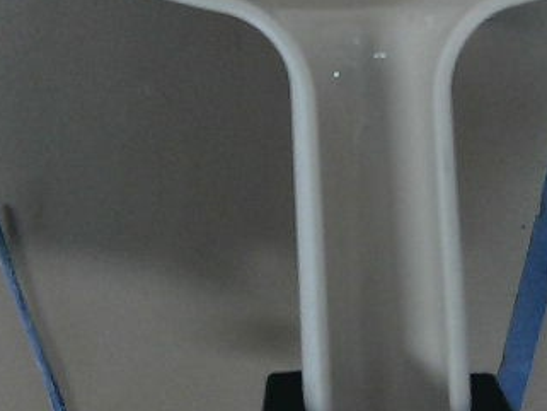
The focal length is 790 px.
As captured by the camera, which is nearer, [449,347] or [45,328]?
[449,347]

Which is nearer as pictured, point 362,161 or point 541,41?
point 362,161

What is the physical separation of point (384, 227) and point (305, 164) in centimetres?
1.9

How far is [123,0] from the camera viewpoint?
22.8 centimetres

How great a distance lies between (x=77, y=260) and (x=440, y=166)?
0.138 m

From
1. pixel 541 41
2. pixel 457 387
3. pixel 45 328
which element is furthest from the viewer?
pixel 45 328

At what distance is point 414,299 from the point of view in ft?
0.479

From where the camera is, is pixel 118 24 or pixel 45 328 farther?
pixel 45 328

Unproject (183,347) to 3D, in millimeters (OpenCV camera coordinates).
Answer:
(-28, 44, 253)

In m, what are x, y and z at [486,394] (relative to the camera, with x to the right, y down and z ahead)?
(0.039, 0.035, 0.146)

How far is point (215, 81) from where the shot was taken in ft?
0.764

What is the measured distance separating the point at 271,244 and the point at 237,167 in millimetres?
26

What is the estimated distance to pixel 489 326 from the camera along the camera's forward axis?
248mm

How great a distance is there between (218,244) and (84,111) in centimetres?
5.7

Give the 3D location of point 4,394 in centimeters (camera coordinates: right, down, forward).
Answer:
(-8.4, 5.9, 25.8)

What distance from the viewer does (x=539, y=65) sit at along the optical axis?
0.228 metres

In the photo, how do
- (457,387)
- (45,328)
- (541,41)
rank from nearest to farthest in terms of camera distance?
(457,387), (541,41), (45,328)

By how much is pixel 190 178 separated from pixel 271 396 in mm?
103

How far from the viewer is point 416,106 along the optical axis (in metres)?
0.148

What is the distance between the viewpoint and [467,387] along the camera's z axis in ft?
0.459

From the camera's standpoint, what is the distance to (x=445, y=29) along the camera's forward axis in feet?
0.485

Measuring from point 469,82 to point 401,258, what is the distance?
101mm

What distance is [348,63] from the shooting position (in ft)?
0.498
